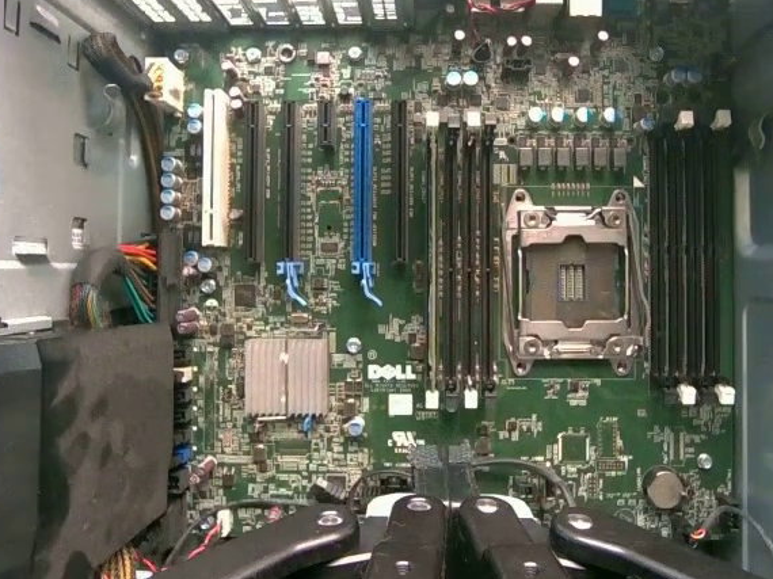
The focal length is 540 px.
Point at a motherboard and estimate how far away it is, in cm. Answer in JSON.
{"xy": [450, 244], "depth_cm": 30.1}
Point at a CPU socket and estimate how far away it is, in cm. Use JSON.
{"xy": [571, 270], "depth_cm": 29.8}
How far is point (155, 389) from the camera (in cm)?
26.0
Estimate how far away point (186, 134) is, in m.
0.306
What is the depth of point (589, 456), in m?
0.298
